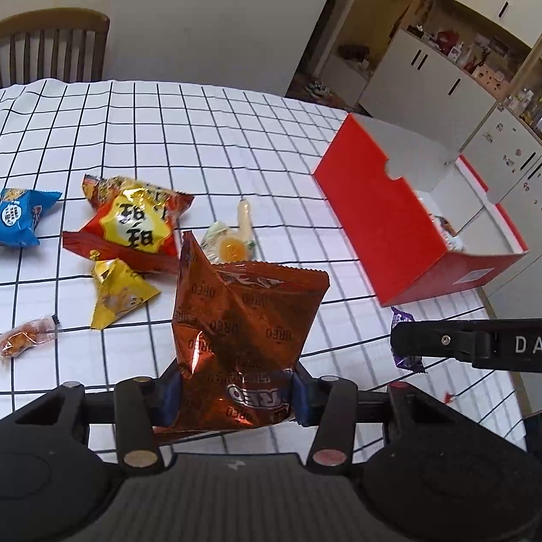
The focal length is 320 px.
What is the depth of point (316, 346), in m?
0.274
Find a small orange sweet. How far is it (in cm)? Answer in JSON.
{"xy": [20, 338], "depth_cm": 19.5}
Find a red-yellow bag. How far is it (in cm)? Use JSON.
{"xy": [134, 222], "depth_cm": 22.0}
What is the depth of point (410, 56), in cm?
158.6
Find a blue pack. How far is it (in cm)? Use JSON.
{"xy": [16, 217], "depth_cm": 21.3}
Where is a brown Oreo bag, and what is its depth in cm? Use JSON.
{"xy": [246, 336], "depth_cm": 12.7}
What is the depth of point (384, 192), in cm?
29.7
